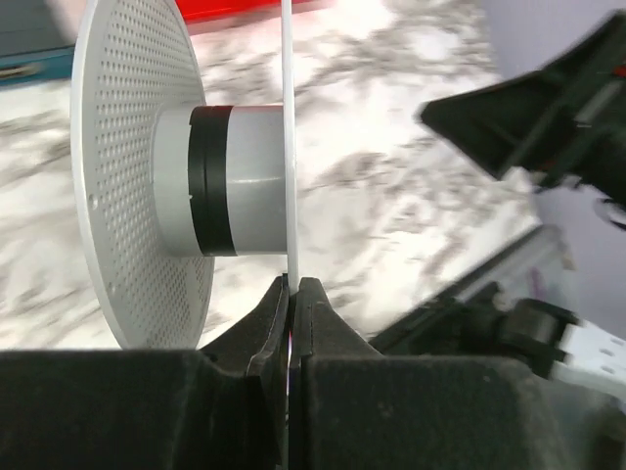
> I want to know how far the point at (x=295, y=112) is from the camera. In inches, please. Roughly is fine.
About 17 in.
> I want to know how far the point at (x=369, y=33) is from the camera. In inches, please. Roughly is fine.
About 20 in.
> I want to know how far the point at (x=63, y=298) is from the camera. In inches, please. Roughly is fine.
About 13 in.
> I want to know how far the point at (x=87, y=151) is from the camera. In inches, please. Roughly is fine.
About 4 in.
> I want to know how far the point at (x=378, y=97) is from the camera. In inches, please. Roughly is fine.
About 20 in.
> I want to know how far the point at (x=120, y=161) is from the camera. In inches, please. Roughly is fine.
About 5 in.
